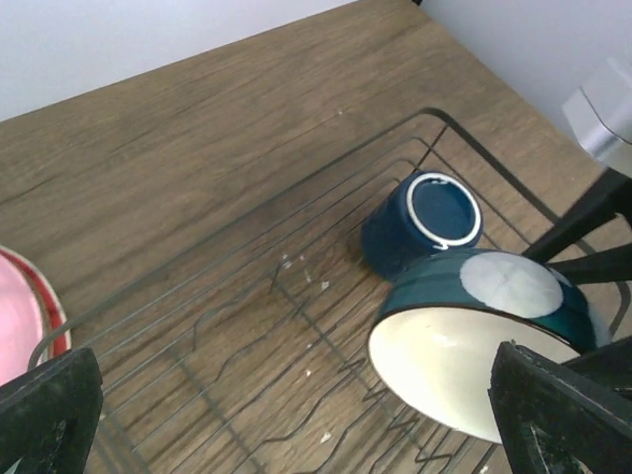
the bowl seen at (x=458, y=302) distance from fingertips	4.4 inches
gripper tip distance to the dark blue mug seen at (x=430, y=215)	11.5 inches
